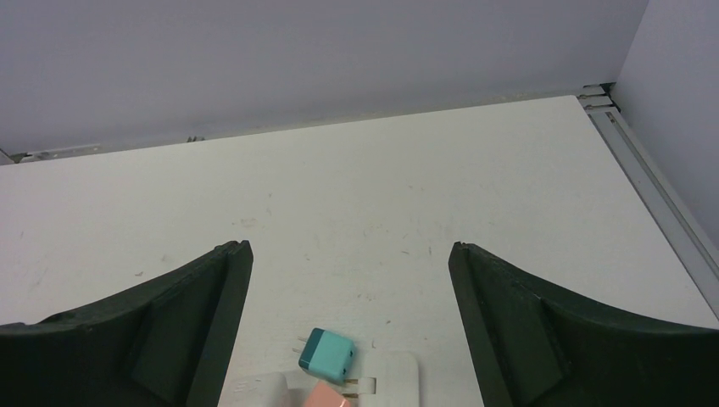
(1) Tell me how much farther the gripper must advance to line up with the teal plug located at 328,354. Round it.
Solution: In the pointing direction, the distance still to close between the jaws and the teal plug located at 328,354 is 4 cm.
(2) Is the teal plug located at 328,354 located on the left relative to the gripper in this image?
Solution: Yes
